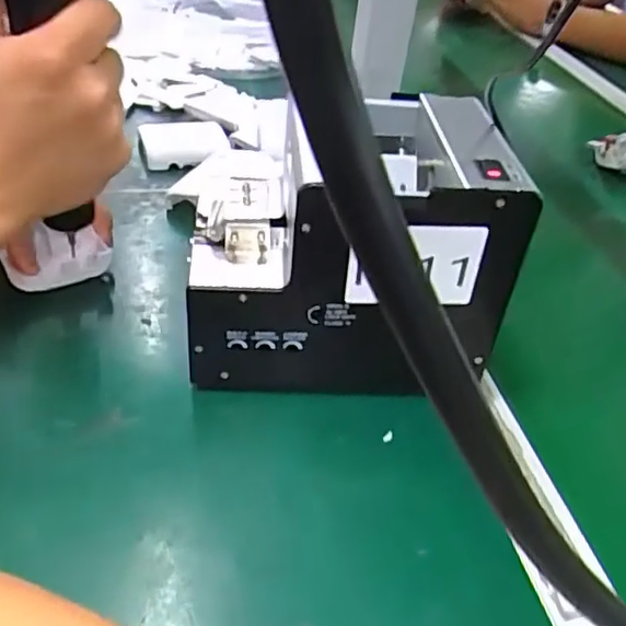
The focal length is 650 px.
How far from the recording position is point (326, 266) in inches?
13.64

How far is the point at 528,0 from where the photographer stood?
39.57 inches

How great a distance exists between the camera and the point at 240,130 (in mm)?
636

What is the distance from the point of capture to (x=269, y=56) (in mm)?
788

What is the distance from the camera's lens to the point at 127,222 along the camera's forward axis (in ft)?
1.72

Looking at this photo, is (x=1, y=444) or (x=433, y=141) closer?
(x=1, y=444)

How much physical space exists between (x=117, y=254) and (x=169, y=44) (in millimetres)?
392

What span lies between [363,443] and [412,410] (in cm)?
3.9

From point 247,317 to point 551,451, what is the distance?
32.1 centimetres

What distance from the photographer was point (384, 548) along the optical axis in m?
0.34

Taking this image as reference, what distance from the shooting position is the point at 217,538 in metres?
0.34

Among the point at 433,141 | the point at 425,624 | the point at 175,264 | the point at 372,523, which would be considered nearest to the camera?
the point at 425,624

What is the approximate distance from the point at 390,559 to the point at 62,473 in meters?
0.18

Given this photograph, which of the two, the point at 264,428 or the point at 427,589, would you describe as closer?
the point at 427,589

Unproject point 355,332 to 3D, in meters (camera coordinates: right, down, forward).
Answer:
(0.024, 0.011, 0.377)

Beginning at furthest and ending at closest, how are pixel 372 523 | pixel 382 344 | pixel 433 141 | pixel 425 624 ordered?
pixel 433 141, pixel 382 344, pixel 372 523, pixel 425 624

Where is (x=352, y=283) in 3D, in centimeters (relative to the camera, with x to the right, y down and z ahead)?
(2.2, -1.6, 35.5)

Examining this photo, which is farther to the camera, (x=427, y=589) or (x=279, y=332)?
(x=279, y=332)

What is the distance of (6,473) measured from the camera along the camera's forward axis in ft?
1.13

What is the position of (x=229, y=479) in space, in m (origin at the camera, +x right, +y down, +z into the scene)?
(-0.047, 0.094, 0.368)

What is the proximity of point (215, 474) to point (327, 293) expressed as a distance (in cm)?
12.1

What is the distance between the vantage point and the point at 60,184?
36.5 centimetres

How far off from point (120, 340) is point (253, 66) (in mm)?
489
